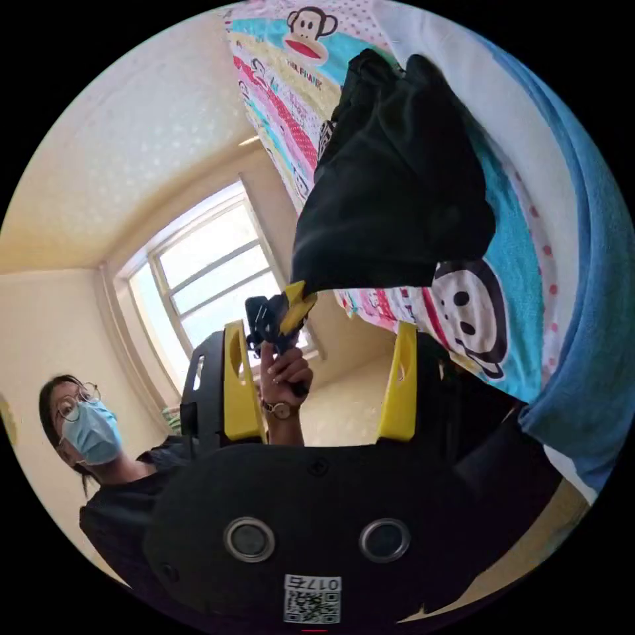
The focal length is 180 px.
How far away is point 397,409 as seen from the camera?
0.065 m

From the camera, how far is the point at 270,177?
1.410m

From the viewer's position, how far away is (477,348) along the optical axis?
0.181 m

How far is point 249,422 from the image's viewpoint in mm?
61

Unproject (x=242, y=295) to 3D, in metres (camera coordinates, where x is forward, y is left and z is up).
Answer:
(1.737, 0.756, 0.290)

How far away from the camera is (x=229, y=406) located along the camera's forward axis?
0.218 feet

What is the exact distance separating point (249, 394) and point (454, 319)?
0.849 ft

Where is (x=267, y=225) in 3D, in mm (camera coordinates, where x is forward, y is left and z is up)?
(1506, 460, 900)

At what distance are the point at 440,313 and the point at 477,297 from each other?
76 mm

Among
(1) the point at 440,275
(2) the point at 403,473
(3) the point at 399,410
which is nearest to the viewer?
(2) the point at 403,473

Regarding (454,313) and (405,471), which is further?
(454,313)

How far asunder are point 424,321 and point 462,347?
0.271ft

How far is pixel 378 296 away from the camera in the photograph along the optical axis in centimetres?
43.9

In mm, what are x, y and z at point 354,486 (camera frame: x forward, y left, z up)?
(39, -10, -45)

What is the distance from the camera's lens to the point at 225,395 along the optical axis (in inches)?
2.74

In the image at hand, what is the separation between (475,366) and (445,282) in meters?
0.125

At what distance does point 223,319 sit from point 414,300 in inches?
74.81

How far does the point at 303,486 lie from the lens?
0.128ft

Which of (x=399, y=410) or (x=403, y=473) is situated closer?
(x=403, y=473)

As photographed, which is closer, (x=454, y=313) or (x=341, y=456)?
(x=341, y=456)

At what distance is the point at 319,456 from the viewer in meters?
0.046

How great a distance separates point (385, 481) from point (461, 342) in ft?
0.826

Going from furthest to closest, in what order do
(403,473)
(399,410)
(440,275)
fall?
(440,275), (399,410), (403,473)
